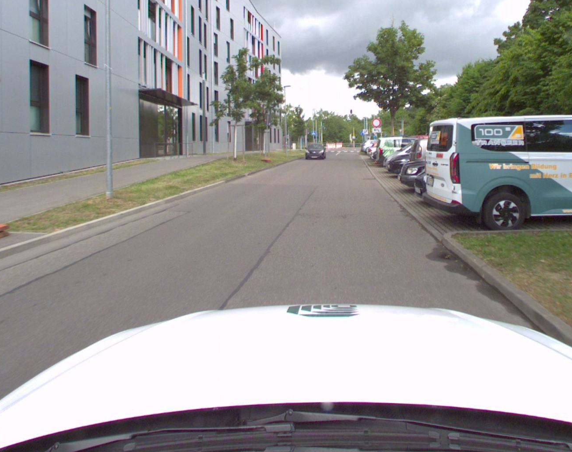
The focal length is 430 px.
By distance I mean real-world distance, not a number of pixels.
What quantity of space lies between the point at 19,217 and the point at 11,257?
8.19 ft

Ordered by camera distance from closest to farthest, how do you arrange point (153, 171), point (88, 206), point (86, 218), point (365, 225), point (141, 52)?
point (365, 225), point (86, 218), point (88, 206), point (153, 171), point (141, 52)

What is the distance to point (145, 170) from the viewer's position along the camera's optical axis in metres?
16.8

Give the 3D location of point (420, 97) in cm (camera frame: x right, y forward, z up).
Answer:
(851, 2540, 791)

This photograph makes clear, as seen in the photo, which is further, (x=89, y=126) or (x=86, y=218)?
(x=89, y=126)

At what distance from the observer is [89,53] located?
1695 cm

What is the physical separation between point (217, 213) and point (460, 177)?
5038 millimetres

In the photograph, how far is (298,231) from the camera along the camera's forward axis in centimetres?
766

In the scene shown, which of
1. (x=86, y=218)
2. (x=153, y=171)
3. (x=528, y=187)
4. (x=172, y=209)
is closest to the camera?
(x=528, y=187)

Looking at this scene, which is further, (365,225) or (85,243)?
(365,225)

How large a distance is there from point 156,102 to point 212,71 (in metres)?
16.6

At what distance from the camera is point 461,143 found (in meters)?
6.90

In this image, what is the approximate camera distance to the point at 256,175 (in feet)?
63.8

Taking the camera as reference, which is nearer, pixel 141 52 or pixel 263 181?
pixel 263 181

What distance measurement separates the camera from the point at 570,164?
6739 mm

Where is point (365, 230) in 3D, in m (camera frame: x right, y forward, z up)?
(1.43, 7.65, -0.07)

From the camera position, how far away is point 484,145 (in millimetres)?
6930

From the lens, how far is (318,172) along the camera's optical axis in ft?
70.0

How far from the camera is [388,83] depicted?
25.0m

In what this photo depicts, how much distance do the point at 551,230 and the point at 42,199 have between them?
10.3 meters

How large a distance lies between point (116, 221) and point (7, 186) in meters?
5.57

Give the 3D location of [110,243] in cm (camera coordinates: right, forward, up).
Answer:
(-263, 686, -22)

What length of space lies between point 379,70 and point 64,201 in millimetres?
20471
